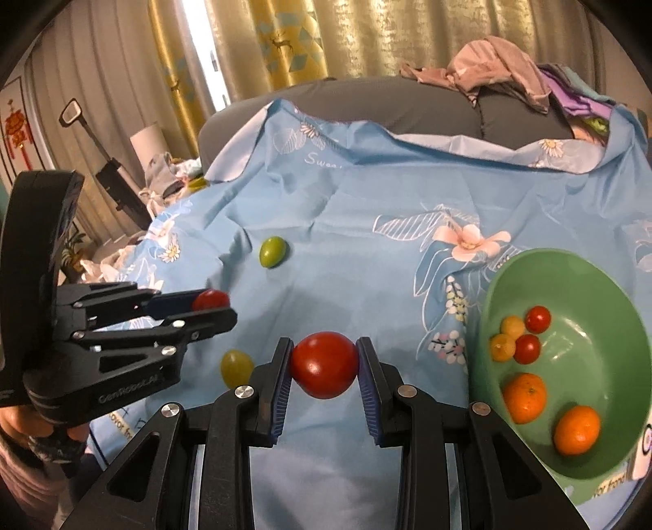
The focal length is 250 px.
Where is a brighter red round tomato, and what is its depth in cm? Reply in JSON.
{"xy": [324, 359], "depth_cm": 10.2}
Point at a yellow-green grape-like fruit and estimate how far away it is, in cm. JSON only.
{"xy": [275, 247], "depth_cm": 32.0}
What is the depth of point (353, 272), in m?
0.295
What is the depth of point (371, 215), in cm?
32.1
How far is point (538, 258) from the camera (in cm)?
16.5
